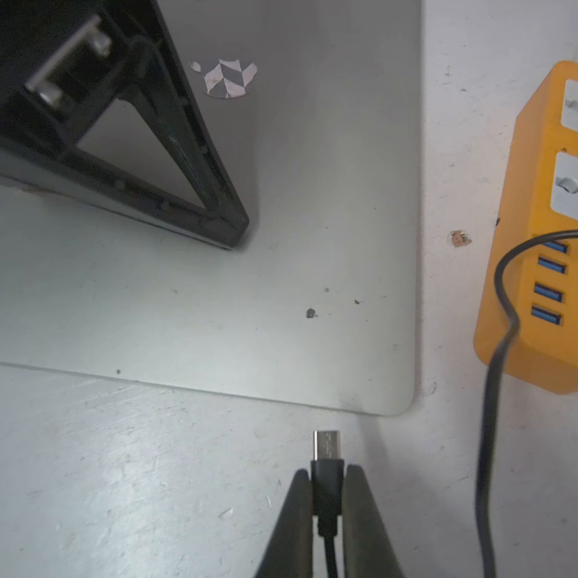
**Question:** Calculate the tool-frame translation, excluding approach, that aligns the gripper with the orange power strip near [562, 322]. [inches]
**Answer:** 3.7 inches to the right, 1.0 inches up

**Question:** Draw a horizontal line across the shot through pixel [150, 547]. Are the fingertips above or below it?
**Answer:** Above

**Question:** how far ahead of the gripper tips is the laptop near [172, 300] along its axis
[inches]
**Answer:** 2.6 inches

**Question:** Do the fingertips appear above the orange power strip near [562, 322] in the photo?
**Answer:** No

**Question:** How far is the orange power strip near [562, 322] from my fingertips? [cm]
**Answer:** 10.9 centimeters

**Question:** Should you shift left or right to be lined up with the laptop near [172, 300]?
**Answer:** Left

